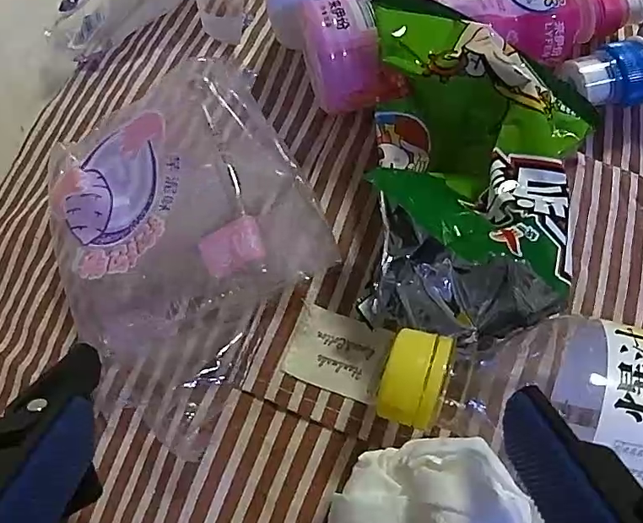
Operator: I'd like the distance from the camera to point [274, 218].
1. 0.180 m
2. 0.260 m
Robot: 1. 0.180 m
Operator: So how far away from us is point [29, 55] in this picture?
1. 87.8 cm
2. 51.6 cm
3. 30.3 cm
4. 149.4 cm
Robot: 3. 30.3 cm
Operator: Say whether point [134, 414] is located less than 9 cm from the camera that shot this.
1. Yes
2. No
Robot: 2. No
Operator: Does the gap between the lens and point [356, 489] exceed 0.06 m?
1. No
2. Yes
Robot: 2. Yes
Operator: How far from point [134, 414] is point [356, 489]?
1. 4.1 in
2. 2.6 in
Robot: 1. 4.1 in
